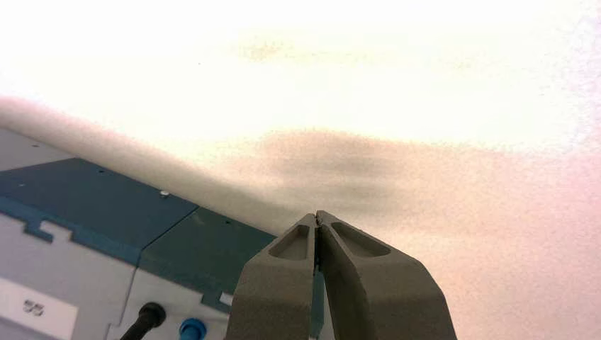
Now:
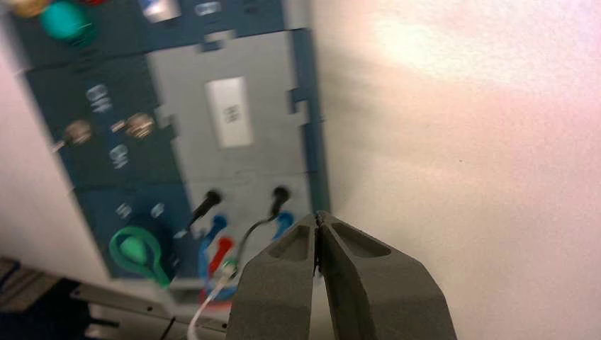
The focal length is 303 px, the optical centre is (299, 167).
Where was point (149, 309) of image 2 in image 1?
out of view
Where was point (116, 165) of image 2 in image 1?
out of view
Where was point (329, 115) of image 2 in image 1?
hidden
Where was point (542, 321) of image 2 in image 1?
out of view
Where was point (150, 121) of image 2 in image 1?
out of view
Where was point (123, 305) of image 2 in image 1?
out of view
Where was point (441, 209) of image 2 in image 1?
out of view
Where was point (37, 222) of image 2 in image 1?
out of view
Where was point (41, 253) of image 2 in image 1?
out of view
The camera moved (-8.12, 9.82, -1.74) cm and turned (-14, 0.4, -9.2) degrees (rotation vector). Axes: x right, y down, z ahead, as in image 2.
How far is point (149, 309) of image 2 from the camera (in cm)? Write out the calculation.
Match in image 1: out of view, so can't triangulate
Depth by eye: about 53.4 cm
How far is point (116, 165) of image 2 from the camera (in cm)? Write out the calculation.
Match in image 1: out of view, so can't triangulate
Depth by eye: about 24.7 cm
